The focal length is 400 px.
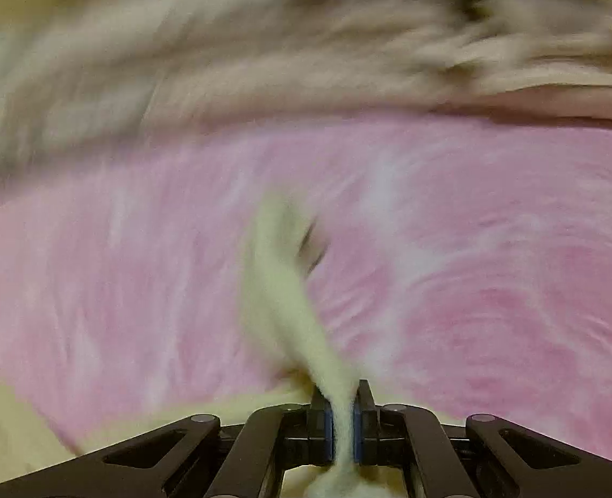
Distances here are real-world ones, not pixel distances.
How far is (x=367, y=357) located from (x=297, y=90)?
0.33m

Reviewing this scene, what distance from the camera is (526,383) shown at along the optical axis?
18.4 cm

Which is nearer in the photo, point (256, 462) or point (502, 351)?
point (256, 462)

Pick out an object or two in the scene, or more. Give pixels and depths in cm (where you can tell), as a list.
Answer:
- pale yellow garment (289,308)
- pink rose blanket (557,271): 22.7 cm

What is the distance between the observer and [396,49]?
39.0 centimetres

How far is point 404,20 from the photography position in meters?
0.38

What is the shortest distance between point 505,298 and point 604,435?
10.5 cm

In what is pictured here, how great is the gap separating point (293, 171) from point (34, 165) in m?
0.43

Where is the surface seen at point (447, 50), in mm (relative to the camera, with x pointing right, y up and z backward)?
(144, 210, -362)

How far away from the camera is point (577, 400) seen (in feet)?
0.56

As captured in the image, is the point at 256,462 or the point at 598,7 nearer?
the point at 256,462

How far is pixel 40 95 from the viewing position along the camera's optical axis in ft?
1.51

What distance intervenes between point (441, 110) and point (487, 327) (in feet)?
0.83

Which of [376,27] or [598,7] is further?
[376,27]

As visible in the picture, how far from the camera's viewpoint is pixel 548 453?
6.4 centimetres

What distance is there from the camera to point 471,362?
0.20m

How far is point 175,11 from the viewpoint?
42.4 centimetres

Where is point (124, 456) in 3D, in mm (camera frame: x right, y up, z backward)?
(-38, -41, -68)
